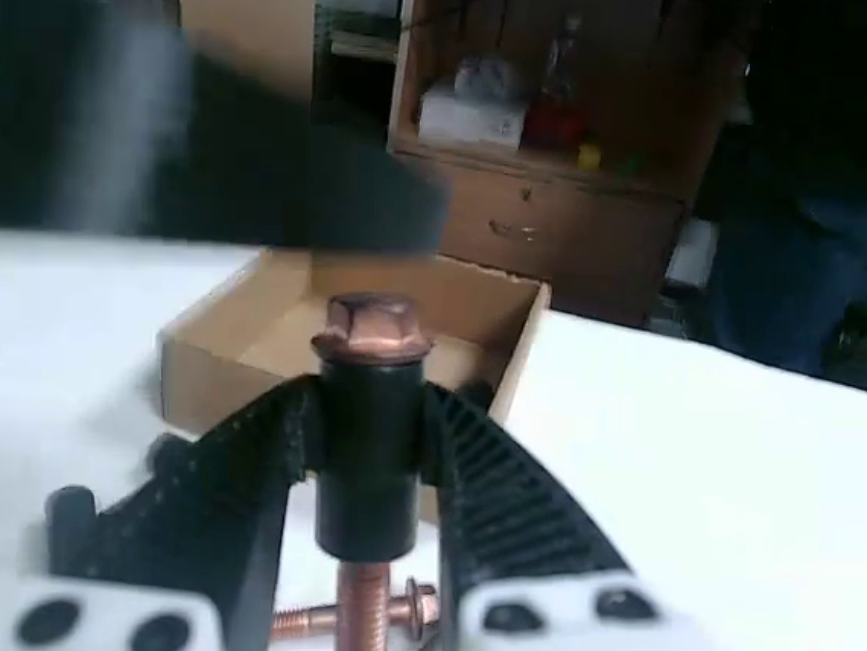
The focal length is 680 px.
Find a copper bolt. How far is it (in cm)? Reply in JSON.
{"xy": [373, 329], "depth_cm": 12.3}
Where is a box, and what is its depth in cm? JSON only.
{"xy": [241, 341], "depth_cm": 37.5}
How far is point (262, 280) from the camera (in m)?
0.381
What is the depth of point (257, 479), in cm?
10.1
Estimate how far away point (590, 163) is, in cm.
118.5
